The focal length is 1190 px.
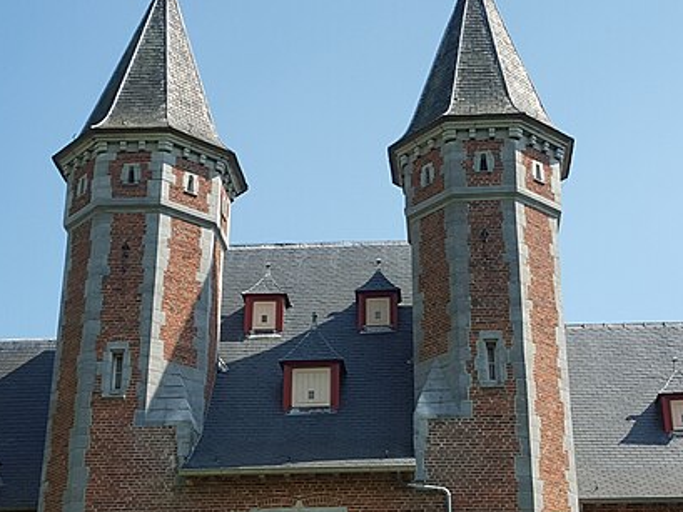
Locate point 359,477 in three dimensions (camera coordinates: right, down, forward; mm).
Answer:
(323, 3893, 20825)

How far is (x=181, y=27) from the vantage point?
1080 inches

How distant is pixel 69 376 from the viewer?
73.2 feet

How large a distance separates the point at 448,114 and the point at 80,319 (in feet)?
26.8

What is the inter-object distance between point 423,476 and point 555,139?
303 inches

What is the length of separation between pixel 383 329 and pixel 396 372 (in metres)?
1.54

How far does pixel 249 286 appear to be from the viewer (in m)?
26.3

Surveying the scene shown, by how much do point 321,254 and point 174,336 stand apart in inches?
235

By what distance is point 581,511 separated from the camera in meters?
21.8

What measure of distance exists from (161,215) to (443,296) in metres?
5.71

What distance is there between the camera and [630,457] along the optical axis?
2280cm

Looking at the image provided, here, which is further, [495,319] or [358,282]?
[358,282]

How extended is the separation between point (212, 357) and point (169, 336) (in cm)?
149

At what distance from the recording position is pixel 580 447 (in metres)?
23.1

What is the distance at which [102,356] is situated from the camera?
22.0 metres

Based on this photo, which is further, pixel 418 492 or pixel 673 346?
pixel 673 346

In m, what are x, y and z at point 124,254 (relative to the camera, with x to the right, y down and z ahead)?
(-4.17, -0.03, 22.90)

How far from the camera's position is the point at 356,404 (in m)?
22.6

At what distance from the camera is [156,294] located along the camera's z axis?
883 inches

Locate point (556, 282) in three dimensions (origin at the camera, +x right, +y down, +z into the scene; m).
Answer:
(4.15, 0.51, 22.77)
